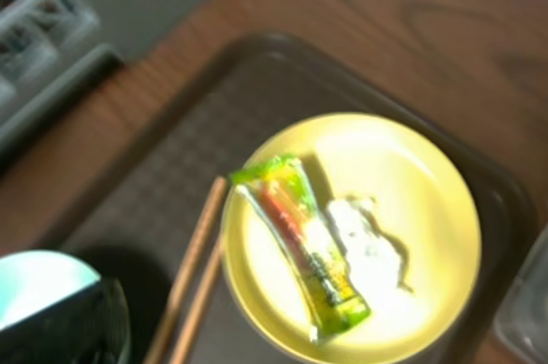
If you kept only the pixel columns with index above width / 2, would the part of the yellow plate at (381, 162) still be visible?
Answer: yes
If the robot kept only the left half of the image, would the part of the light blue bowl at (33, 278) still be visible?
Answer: yes
